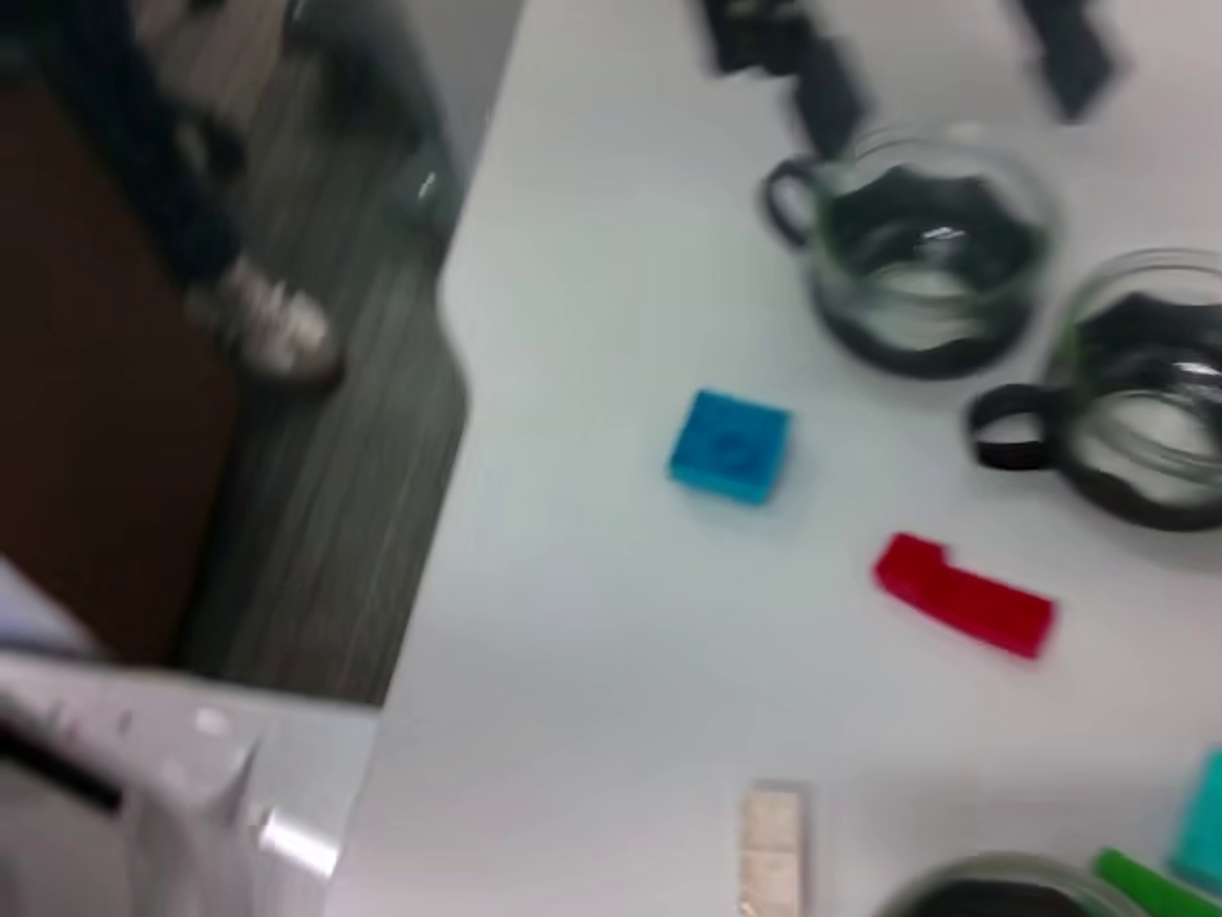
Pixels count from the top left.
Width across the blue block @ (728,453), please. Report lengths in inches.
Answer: 1.3 inches
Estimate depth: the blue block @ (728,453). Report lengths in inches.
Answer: 14.3 inches
